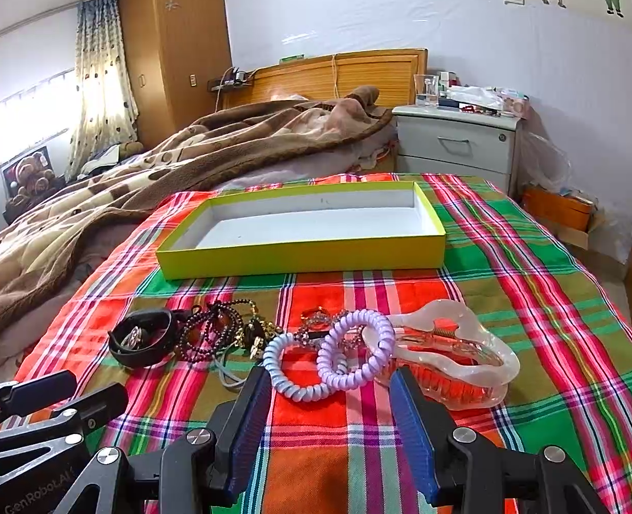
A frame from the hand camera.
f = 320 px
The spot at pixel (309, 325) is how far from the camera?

approximately 22.3 centimeters

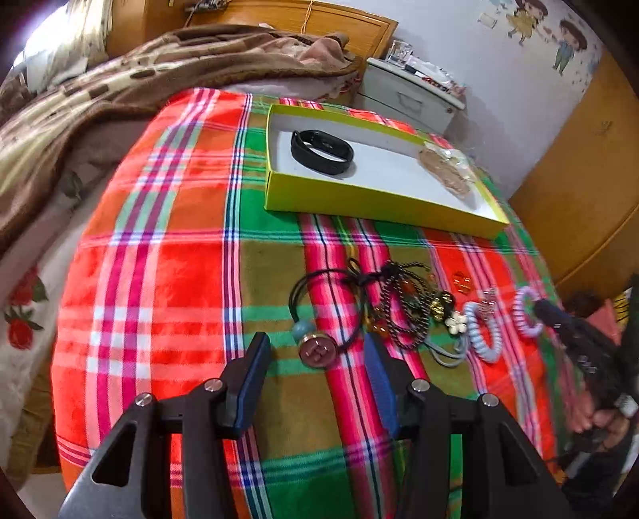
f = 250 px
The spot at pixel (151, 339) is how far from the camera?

approximately 10.5 centimeters

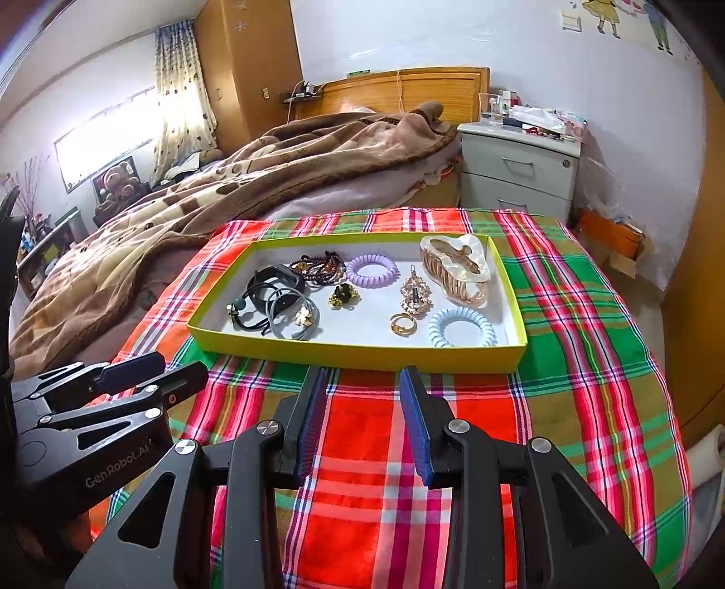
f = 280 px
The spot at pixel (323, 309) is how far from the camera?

approximately 25.5 centimeters

